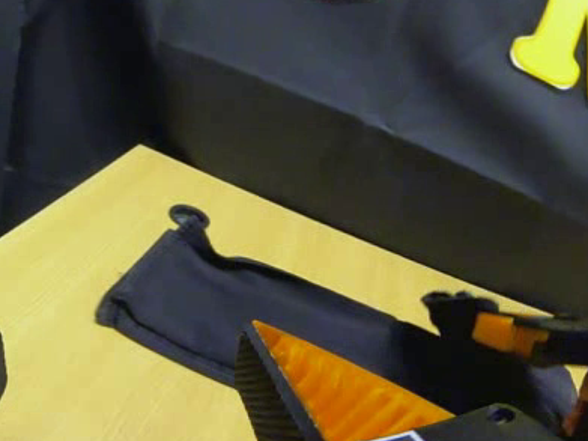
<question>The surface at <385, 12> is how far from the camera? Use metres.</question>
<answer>Around 0.568 metres.</answer>
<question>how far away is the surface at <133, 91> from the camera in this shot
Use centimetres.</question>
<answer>Maybe 66.1 centimetres.</answer>
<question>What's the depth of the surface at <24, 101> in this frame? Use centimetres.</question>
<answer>About 64.9 centimetres from the camera.</answer>
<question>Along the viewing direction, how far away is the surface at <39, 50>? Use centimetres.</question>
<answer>Approximately 60.9 centimetres.</answer>
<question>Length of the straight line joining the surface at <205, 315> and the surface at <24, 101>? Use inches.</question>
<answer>Roughly 19.9 inches in a straight line.</answer>
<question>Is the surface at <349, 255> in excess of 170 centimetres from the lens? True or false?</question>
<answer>False.</answer>
